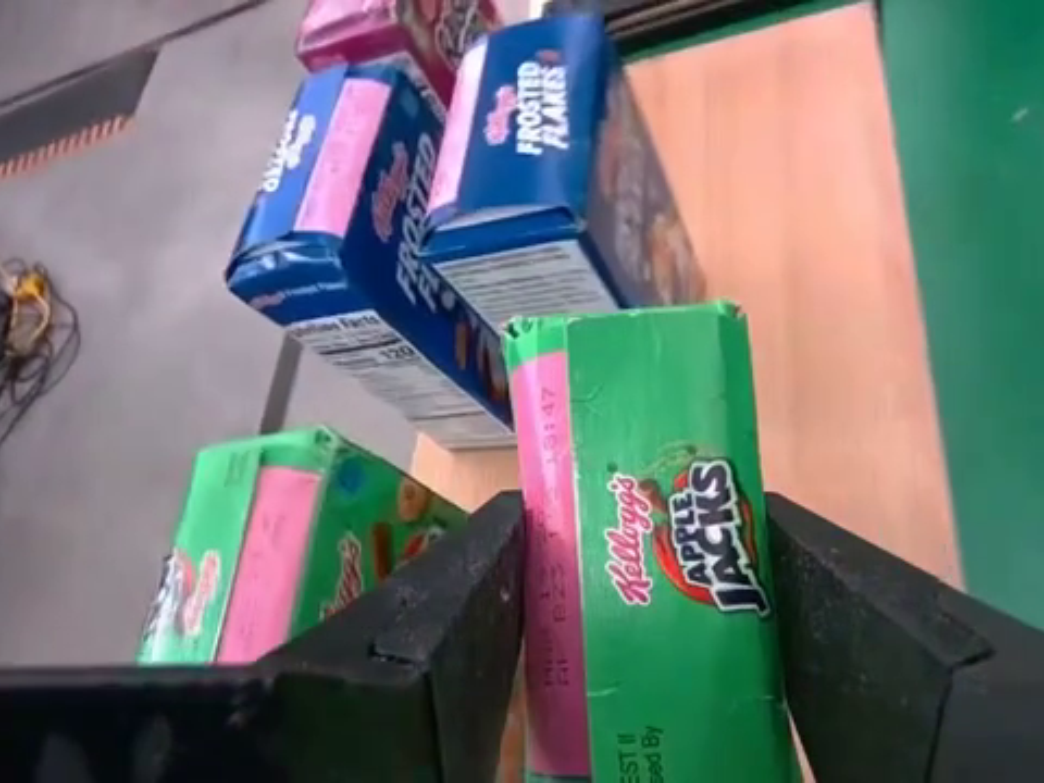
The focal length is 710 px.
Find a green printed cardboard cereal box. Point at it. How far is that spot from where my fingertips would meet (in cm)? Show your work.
Where the fingertips would meet: at (641, 521), depth: about 11.0 cm
Green printed cardboard cereal box: at (649, 542), depth: about 9.0 cm
Forward = object depth - fingertip depth = 9.0 - 11.0 = -2.0 cm
Right of the fingertips: about -0.1 cm
Down from the fingertips: about -0.1 cm
Total distance = sqrt(forward^2 + right^2 + down^2) = sqrt((-2.0)^2 + (-0.1)^2 + (-0.1)^2) = 2.0 cm
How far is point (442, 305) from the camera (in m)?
0.21
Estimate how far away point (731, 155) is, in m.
0.30
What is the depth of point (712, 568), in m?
0.09
